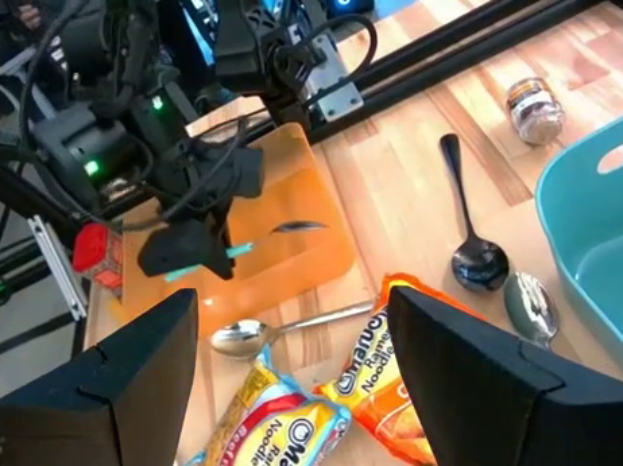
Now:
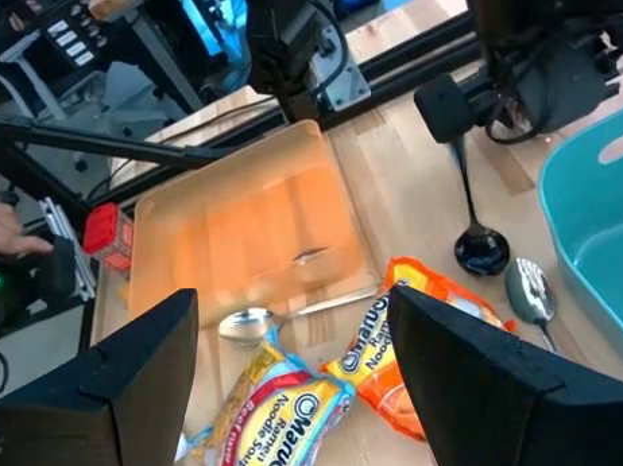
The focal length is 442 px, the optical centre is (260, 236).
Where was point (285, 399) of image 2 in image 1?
[278, 424]
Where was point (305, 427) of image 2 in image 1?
[299, 454]
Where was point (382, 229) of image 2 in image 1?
[377, 243]
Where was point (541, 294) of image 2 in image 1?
[542, 310]
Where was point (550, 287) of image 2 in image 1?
[552, 302]
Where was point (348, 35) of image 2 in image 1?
[339, 44]
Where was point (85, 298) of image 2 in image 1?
[76, 317]
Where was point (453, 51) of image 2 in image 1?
[445, 59]
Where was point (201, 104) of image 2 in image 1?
[196, 115]
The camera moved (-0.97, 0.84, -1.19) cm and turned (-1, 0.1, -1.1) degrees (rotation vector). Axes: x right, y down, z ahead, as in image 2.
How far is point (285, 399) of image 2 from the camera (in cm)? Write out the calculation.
Match in image 1: (278, 424)
Lens distortion: small
Without the rotation = (278, 424) rotated by (1, -0.1, 1.1) degrees = (274, 415)
Parallax in y = 415 - 399 = 16 px
Pixels from centre = 415 - 236 = 179 px
Depth = (focal length × move down - pixels from centre × move ahead) / parallax = (442 × 0.84 - 179 × (-1.19)) / 16 = (371.28 - (-213.01)) / 16 = 584.29 / 16 = 36.5 cm
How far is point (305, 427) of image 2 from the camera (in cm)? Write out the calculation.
Match in image 1: (299, 454)
Lens distortion: small
Without the rotation = (299, 454) rotated by (1, -0.1, 1.1) degrees = (294, 445)
Parallax in y = 445 - 427 = 18 px
Pixels from centre = 445 - 236 = 209 px
Depth = (focal length × move down - pixels from centre × move ahead) / parallax = (442 × 0.84 - 209 × (-1.19)) / 18 = (371.28 - (-248.71)) / 18 = 619.99 / 18 = 34.4 cm
